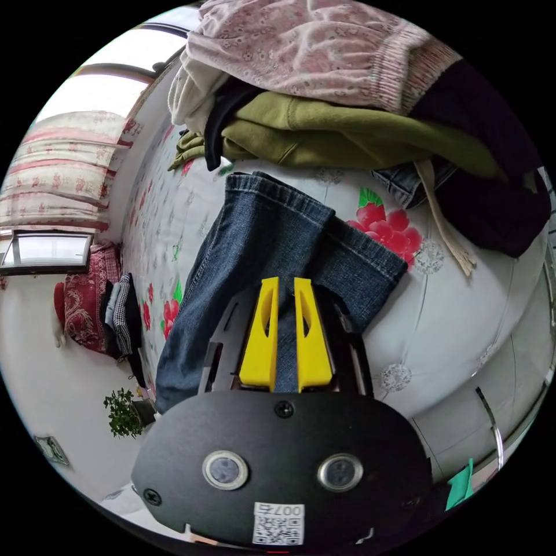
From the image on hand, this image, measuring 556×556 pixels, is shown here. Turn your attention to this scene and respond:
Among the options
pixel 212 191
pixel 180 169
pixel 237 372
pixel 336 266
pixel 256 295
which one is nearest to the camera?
pixel 237 372

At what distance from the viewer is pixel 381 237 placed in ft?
0.431

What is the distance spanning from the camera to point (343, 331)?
7.7 cm

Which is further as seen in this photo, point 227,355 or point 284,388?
point 284,388

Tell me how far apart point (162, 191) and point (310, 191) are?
628 mm

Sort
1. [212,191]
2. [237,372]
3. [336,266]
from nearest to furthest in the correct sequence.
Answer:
[237,372] → [336,266] → [212,191]

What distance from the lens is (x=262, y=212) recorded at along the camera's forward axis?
0.169 m

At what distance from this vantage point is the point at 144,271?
571mm

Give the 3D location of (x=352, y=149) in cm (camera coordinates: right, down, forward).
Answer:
(6.4, -11.8, 10.4)

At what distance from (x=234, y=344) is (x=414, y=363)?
0.523ft

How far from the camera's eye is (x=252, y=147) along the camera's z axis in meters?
0.164

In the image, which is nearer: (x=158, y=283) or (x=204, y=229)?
(x=204, y=229)

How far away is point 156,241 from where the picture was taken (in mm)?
464

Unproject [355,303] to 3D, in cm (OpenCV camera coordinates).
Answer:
(7.0, 1.7, 13.8)

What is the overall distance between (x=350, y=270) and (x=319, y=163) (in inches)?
4.62

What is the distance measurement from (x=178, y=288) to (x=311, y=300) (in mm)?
359

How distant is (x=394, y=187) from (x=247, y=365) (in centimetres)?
16.9

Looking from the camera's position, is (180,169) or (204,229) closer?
(204,229)

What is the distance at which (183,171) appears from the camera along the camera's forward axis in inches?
14.61

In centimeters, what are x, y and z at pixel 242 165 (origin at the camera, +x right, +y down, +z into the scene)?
(-6.2, -20.2, 22.9)

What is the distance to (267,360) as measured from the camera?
66 millimetres

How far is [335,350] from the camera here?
69 mm

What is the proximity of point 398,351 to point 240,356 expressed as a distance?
143 millimetres
